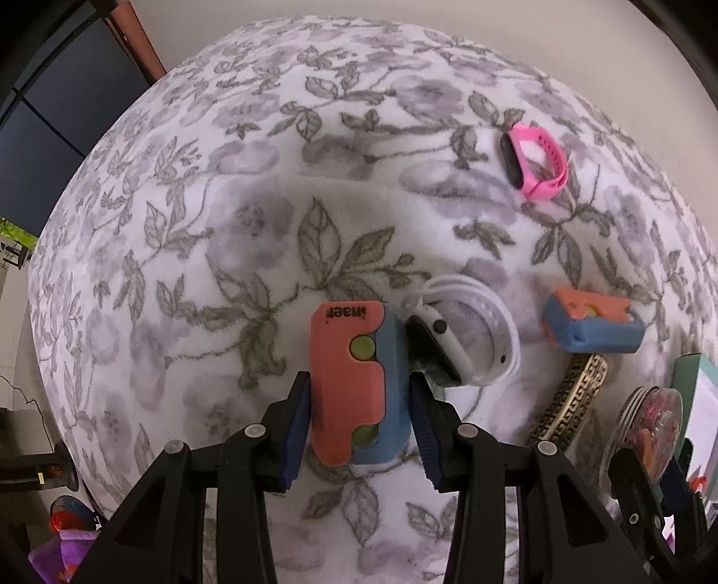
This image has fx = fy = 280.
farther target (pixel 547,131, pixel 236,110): pixel 236,110
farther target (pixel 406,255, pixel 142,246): pixel 142,246
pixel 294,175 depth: 162 mm
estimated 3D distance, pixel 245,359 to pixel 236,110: 235 mm
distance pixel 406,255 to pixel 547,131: 191 mm
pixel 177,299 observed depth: 154 mm
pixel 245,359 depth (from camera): 141 mm
